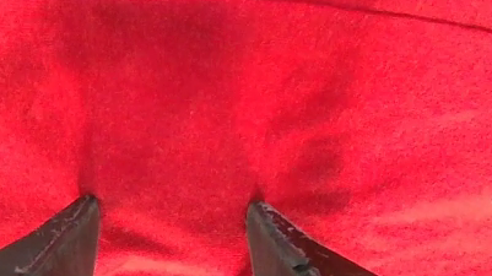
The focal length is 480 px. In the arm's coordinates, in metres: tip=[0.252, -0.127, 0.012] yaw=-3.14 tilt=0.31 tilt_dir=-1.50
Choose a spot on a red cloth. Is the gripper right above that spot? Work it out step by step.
Red cloth: pixel (183, 37)
Where the gripper would land: (172, 214)
Gap right in the picture ~ 0.002 m
Gap up in the picture ~ 0.058 m
Picture right, in the arm's axes = (cos(yaw), sin(yaw)) = (cos(-3.14), sin(-3.14)) = (-1.000, -0.002)
Picture up, in the arm's axes = (-sin(yaw), cos(yaw)) = (0.002, -1.000)
Move = gap right * picture right + gap up * picture up = 0.002 * (-1.000, -0.002) + 0.058 * (0.002, -1.000) = (-0.002, -0.058) m
Goal = tip + move = (0.252, -0.127) + (-0.002, -0.058) = (0.250, -0.185) m
Length of the move = sqrt((-0.002)**2 + (-0.058)**2) = 0.058 m
Lined up (within 0.02 m)? 0.058 >= 0.02, so no
